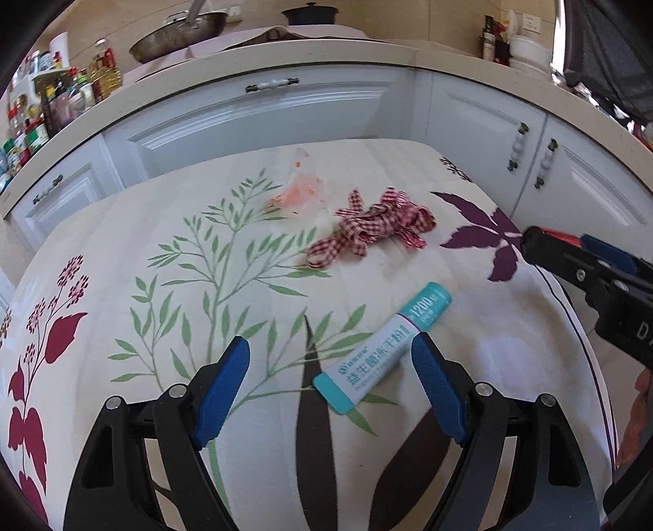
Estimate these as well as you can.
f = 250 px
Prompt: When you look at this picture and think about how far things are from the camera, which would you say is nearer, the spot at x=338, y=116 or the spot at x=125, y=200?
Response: The spot at x=125, y=200.

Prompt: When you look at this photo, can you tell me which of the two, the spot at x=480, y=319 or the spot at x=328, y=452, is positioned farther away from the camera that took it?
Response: The spot at x=480, y=319 is the farther one.

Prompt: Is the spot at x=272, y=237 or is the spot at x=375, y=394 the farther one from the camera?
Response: My answer is the spot at x=272, y=237.

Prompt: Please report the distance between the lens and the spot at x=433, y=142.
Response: Somewhere near 61.4cm.

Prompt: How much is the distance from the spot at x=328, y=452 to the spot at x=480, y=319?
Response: Around 11.9cm, point to point.

